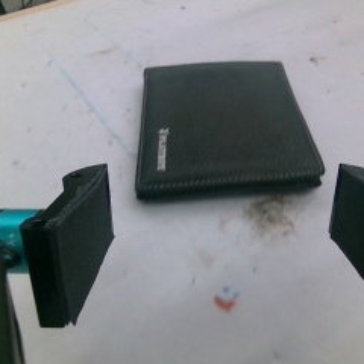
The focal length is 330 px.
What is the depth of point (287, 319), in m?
0.135
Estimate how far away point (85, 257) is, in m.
0.083
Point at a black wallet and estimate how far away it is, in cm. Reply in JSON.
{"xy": [223, 128], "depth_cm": 19.1}
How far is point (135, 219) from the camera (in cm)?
17.0
